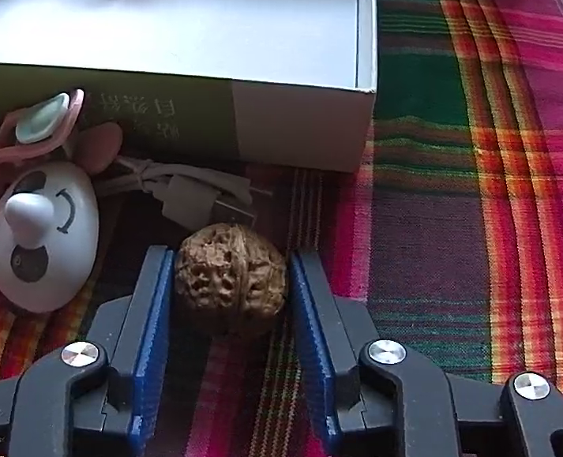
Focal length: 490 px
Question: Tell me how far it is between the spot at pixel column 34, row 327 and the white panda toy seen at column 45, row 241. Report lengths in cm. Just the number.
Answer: 2.8

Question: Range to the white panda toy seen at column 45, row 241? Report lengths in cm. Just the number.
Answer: 11.5

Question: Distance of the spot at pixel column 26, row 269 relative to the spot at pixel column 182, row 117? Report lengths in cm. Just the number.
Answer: 6.2

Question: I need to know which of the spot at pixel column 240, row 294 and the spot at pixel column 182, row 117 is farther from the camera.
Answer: spot at pixel column 182, row 117

